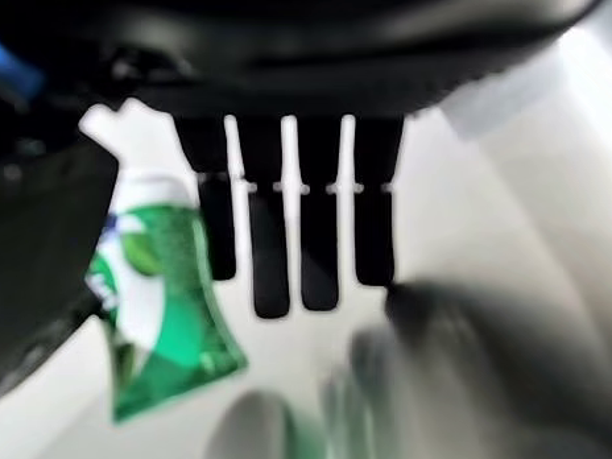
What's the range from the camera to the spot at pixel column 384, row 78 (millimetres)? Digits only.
63
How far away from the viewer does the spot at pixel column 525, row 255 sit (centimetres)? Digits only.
11.0
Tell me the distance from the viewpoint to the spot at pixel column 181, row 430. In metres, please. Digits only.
0.139
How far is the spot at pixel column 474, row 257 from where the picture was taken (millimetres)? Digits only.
114
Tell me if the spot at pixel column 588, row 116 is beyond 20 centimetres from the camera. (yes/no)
no
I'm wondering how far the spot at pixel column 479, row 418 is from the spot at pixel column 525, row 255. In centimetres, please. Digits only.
4.7
